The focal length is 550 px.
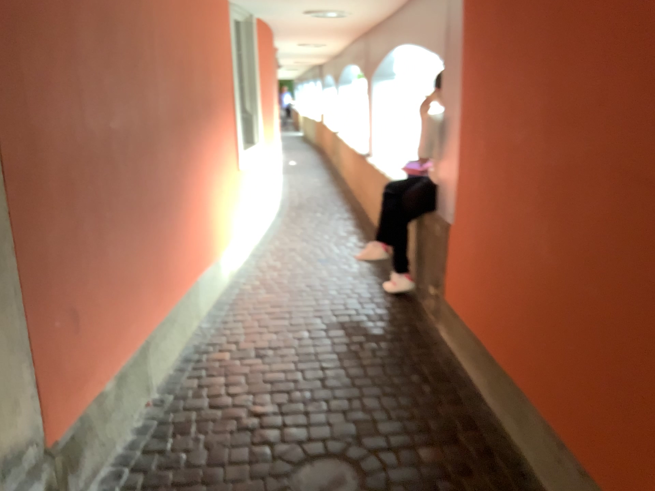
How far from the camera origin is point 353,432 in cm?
227

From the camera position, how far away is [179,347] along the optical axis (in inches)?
111

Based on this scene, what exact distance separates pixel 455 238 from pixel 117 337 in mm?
1793

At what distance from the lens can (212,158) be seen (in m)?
3.48

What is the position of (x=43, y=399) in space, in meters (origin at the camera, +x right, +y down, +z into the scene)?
(-0.83, 0.46, 1.65)

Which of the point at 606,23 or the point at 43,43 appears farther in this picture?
the point at 43,43

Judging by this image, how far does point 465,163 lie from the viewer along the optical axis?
2842 millimetres

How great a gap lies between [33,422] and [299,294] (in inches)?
93.2

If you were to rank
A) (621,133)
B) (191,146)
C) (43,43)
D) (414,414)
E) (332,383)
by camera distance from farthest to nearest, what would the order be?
(191,146), (332,383), (414,414), (43,43), (621,133)

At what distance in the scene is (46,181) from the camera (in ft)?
5.41

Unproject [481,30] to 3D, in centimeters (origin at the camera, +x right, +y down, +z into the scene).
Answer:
(73, -98, 253)

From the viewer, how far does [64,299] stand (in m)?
1.76

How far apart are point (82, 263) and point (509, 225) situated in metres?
1.63

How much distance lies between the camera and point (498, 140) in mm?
2338

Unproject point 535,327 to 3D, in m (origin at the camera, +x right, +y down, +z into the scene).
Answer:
(0.79, 0.30, 2.05)

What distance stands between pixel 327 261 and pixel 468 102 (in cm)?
217

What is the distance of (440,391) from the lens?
2.57 metres

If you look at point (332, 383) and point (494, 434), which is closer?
point (494, 434)

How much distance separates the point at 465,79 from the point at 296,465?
6.56 feet

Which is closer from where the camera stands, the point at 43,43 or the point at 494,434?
the point at 43,43

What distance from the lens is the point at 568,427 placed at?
5.95ft

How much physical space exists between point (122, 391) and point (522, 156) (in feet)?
5.93

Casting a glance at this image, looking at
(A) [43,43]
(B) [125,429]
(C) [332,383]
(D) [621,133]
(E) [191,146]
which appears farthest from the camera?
(E) [191,146]
